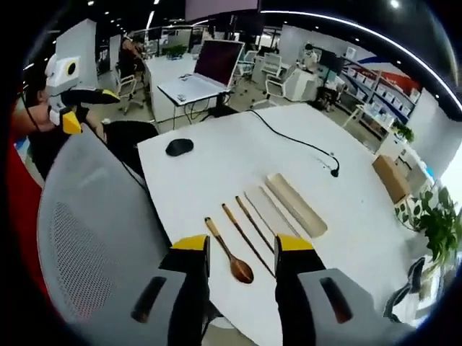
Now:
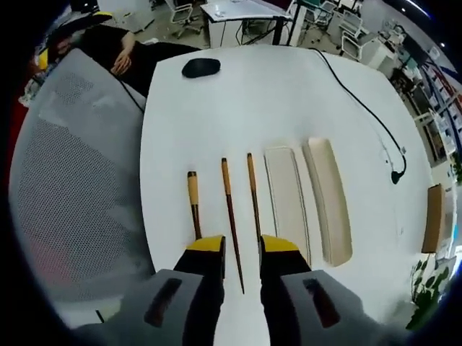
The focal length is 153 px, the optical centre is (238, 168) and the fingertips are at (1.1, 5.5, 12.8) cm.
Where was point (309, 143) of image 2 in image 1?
[268, 179]
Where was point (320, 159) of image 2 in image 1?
[279, 185]
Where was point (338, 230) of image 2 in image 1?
[309, 217]
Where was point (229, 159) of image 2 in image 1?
[226, 203]
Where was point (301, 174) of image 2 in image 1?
[271, 198]
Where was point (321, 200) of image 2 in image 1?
[290, 207]
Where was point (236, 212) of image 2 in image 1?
[246, 232]
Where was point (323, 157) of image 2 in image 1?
[280, 184]
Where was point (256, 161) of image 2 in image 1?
[242, 199]
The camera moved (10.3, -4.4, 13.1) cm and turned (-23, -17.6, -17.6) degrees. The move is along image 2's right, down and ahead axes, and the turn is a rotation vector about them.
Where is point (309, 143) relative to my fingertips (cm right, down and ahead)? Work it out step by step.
In image 1: (268, 179)
Lens distortion: too large to triangulate
Estimated depth: about 25.7 cm
Right of the camera: about 12.9 cm
Down from the camera: about -4.5 cm
Offset = (right, down, depth) - fingertips = (12.9, -4.5, 25.7) - (1.1, 5.5, 12.8) = (11.8, -10.0, 12.9) cm
Between the fingers? no
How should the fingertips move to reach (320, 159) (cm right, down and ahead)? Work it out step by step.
In image 1: (279, 185)
Lens distortion: too large to triangulate
Estimated depth: about 25.0 cm
Right of the camera: about 14.8 cm
Down from the camera: about -1.6 cm
Offset = (right, down, depth) - fingertips = (14.8, -1.6, 25.0) - (1.1, 5.5, 12.8) = (13.7, -7.1, 12.2) cm
Between the fingers? no
